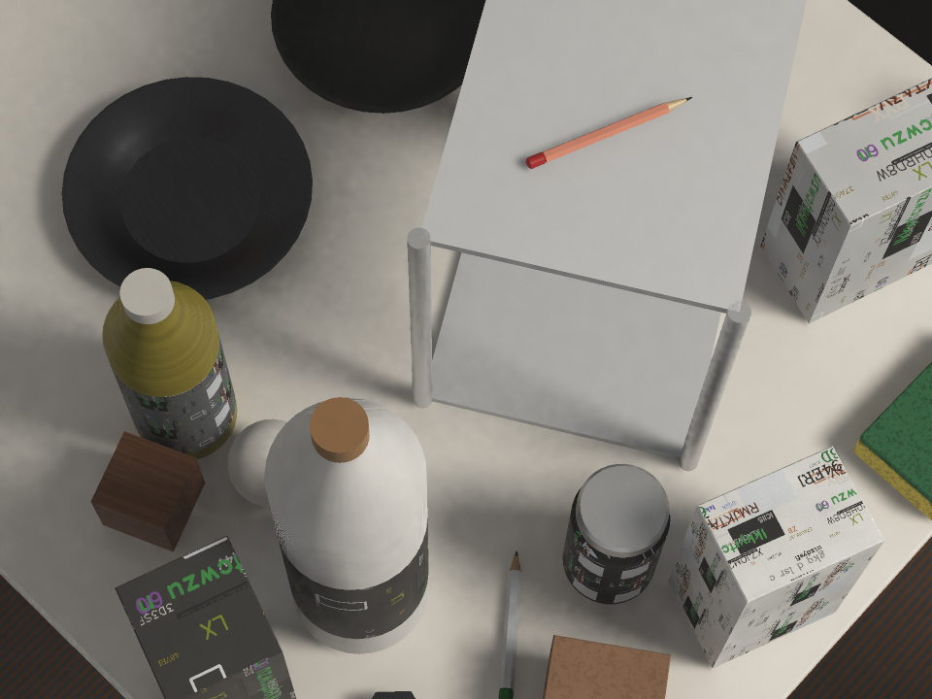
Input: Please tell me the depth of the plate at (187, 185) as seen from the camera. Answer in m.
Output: 1.45 metres
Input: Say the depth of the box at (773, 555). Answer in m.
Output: 1.19 metres
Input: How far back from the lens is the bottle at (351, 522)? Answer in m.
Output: 1.11 metres
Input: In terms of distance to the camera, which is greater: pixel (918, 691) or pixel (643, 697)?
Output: Pixel (918, 691)
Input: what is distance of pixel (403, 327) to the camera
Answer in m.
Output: 1.42 metres
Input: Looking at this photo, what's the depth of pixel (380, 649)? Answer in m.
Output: 1.33 metres
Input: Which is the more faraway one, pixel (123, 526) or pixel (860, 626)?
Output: Pixel (860, 626)
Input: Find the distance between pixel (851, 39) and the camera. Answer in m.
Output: 1.51 metres
